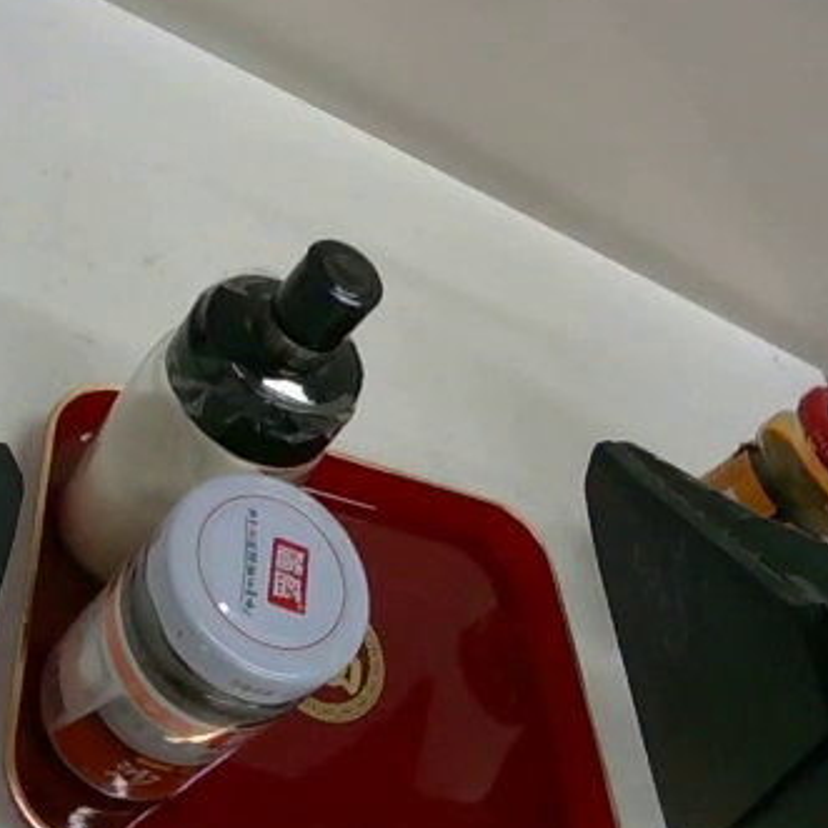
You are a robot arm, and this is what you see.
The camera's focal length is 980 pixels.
What would you say the width of the black cap at (x=328, y=293) is?
=> 0.023 m
Range to the red tray at (x=444, y=766)?
[1] 0.590 m [2] 0.946 m [3] 0.367 m [4] 1.518 m
=> [3]
